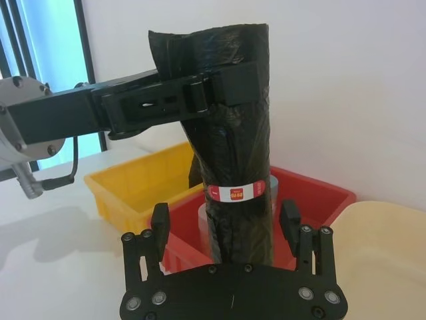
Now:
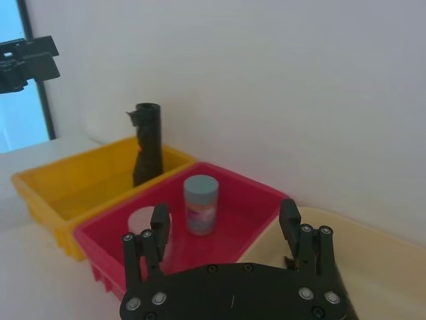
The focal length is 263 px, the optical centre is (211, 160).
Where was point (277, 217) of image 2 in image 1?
[342, 212]
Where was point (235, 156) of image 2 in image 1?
[292, 155]
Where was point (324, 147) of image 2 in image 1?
[391, 139]
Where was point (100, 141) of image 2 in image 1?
[149, 150]
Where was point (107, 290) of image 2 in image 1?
hidden
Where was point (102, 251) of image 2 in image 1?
[177, 239]
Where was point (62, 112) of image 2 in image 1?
hidden
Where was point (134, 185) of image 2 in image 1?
[190, 186]
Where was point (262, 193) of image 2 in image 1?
[323, 190]
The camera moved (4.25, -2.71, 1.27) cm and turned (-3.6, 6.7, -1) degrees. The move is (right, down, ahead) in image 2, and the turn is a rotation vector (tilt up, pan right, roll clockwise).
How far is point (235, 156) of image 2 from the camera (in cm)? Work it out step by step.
Match in image 1: (292, 155)
Lens distortion: small
With the camera's turn undone = (292, 155) rotated by (3.6, -6.7, 1) degrees = (260, 140)
Shift in x = 260 - 235 = 25 px
Pixels from centre = 260 - 211 = 49 px
Depth = (focal length × move right - pixels from centre × move ahead) / shift = (263 × 4.25 - 49 × 1.27) / 25 = (1117.75 - 62.23) / 25 = 1055.52 / 25 = 42.2 cm
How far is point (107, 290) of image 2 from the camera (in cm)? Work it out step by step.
Match in image 1: hidden, so can't triangulate
Estimated depth ≈ 30.9 cm
